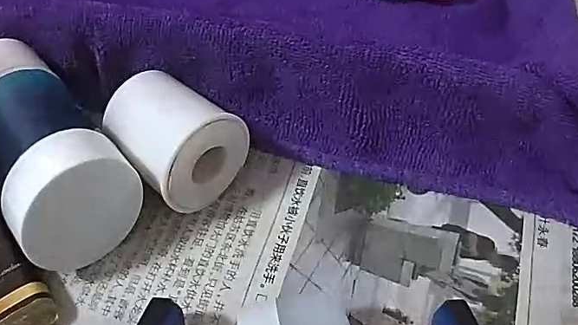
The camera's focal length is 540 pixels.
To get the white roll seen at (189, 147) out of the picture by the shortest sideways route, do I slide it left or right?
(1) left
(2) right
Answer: 1
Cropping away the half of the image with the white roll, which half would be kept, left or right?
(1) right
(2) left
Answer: 1
